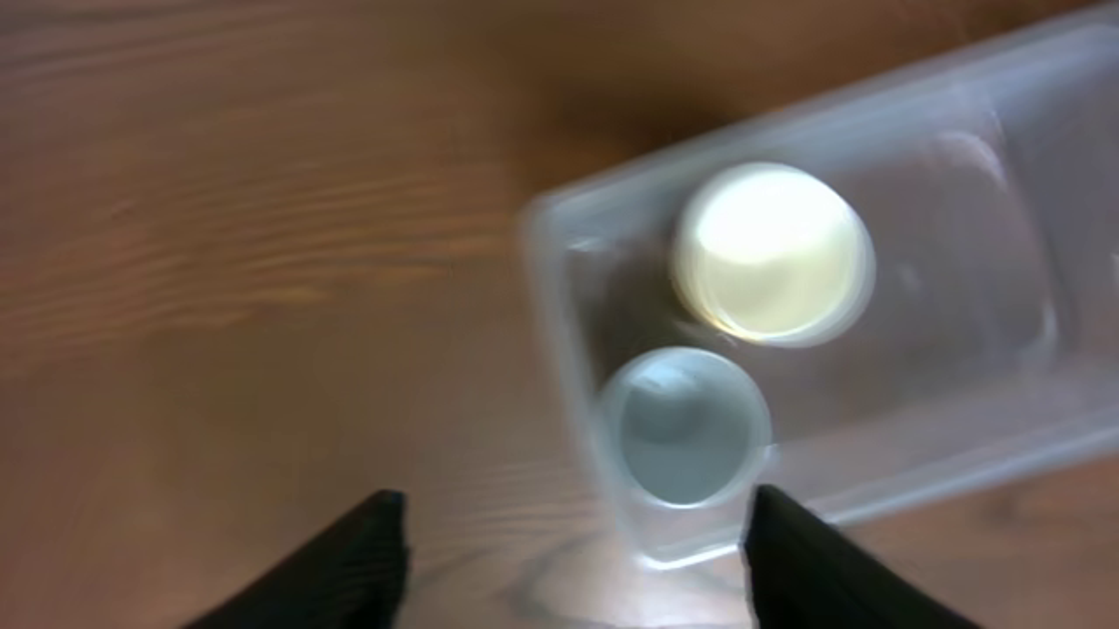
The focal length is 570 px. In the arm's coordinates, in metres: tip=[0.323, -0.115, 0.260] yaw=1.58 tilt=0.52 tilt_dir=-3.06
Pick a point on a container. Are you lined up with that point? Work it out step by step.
Container: at (953, 399)
Going straight down, the gripper lands at: (578, 394)
Offset right in the picture ≈ 0.235 m
Offset up in the picture ≈ 0.000 m
Picture right, in the arm's axes = (cos(yaw), sin(yaw)) = (cos(1.58), sin(1.58)) = (-0.009, 1.000)
Picture up, in the arm's axes = (-sin(yaw), cos(yaw)) = (-1.000, -0.009)
Move = offset right * picture right + offset up * picture up = 0.235 * (-0.009, 1.000) + 0.000 * (-1.000, -0.009) = (-0.002, 0.235) m
Goal = tip + move = (0.323, -0.115) + (-0.002, 0.235) = (0.321, 0.120) m
Length of the move = sqrt((-0.002)^2 + 0.235^2) = 0.235 m
Lined up (within 0.02 m)? 0.235 >= 0.02, so no
